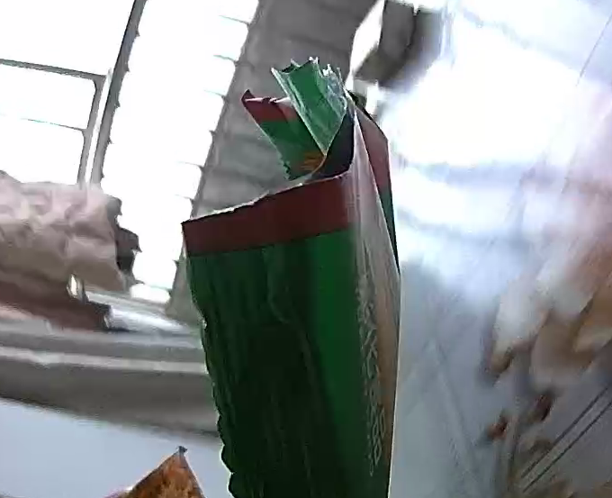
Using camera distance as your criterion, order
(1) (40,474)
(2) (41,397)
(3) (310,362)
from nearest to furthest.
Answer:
(3) (310,362) < (1) (40,474) < (2) (41,397)

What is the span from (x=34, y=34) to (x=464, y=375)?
87.45 inches

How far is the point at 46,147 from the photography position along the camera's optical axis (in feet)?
6.930

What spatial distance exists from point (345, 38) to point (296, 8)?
217mm

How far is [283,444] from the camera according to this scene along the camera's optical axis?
61mm

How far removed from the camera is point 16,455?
4.086 feet

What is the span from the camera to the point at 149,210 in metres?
2.288

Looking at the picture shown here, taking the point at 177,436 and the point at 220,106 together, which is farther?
the point at 220,106

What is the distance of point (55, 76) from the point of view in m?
1.997

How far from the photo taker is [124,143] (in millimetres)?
2139

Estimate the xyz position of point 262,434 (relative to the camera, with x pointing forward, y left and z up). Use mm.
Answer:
(61, 5, -21)

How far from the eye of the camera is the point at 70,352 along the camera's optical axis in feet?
5.093

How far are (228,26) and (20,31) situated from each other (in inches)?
32.70

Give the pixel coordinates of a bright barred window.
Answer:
[11,11]

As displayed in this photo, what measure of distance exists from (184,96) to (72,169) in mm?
557

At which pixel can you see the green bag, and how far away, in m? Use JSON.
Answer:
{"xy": [308, 405], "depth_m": 0.060}

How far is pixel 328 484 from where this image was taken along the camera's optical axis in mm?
61

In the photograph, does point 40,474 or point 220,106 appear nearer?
point 40,474

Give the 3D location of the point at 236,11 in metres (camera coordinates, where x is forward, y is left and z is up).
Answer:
(1.952, 0.265, 0.904)
